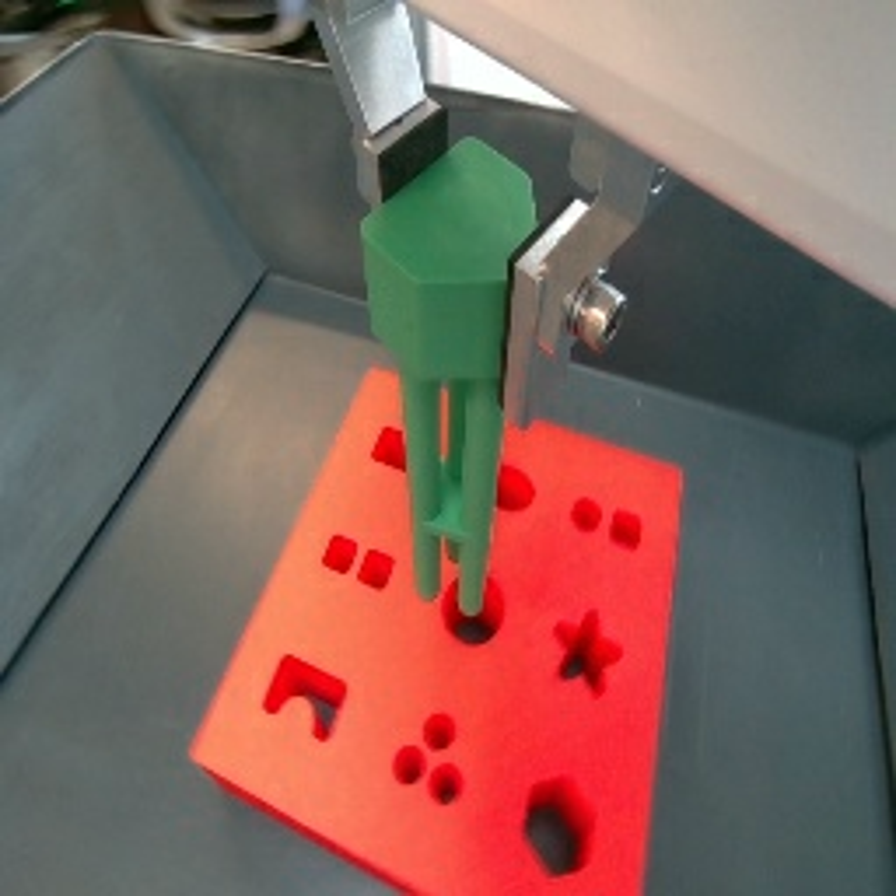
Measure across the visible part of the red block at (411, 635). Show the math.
Real size ≈ 22.7 cm
Opposite edges: (268, 587), (660, 718)
Apparent size = √((660 - 268)² + (718 - 587)²) = 413 px
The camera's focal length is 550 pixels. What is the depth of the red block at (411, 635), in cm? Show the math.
Distance = focal length · real size / apparent size = 550 · 22.7 / 413 = 30.2 cm
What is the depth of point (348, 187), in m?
0.467
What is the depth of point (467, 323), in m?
0.128
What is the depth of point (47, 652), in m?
0.364
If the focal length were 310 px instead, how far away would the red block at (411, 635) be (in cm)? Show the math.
Distance = focal length · real size / apparent size = 310 · 22.7 / 413 = 17.0 cm
